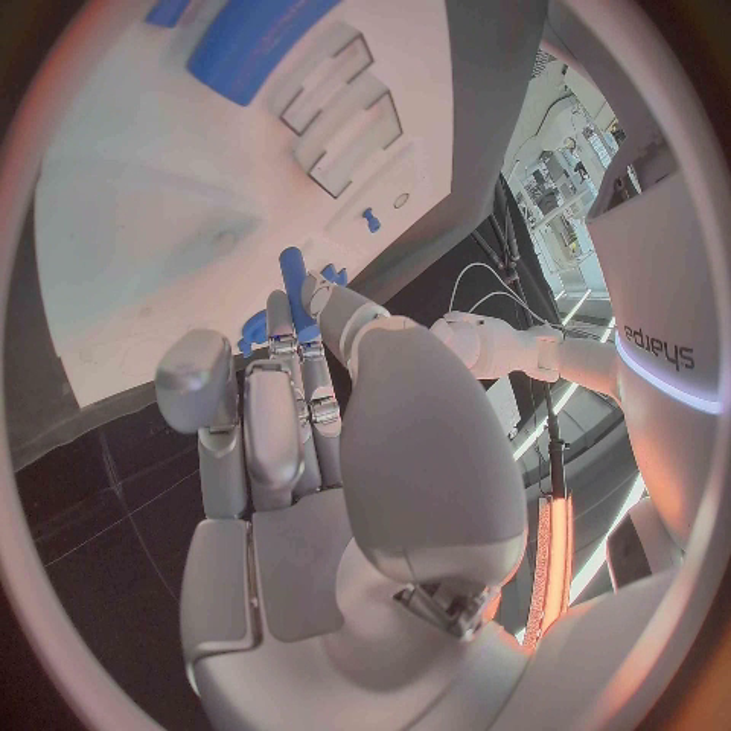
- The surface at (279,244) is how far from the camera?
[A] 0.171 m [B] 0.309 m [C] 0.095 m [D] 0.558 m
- A
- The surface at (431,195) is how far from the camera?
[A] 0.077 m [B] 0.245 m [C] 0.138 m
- B
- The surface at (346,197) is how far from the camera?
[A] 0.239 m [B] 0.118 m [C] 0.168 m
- C
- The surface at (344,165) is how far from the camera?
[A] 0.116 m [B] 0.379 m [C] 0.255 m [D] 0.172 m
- A
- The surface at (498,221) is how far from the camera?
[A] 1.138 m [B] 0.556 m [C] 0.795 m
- B
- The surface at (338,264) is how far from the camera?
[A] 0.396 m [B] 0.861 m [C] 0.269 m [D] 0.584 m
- C
